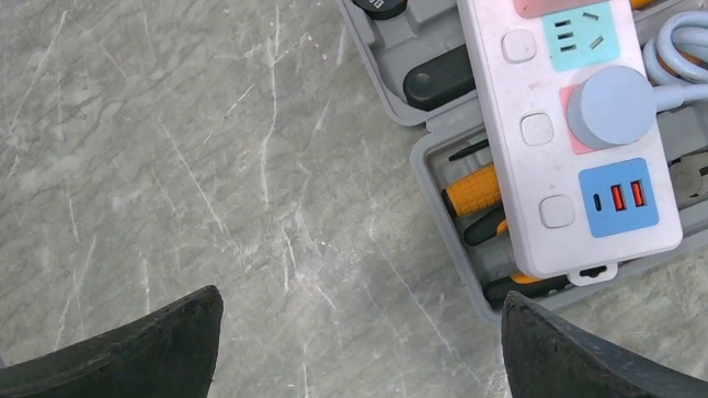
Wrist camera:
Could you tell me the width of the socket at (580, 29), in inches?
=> 1.3 inches
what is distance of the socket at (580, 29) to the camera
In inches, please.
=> 9.1 inches
